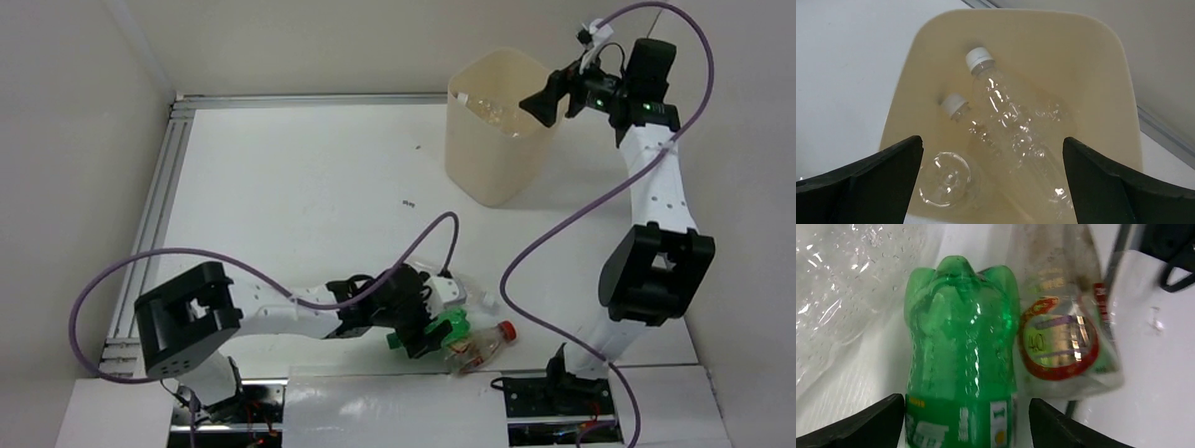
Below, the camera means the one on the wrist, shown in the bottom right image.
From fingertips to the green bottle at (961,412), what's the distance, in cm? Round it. 3cm
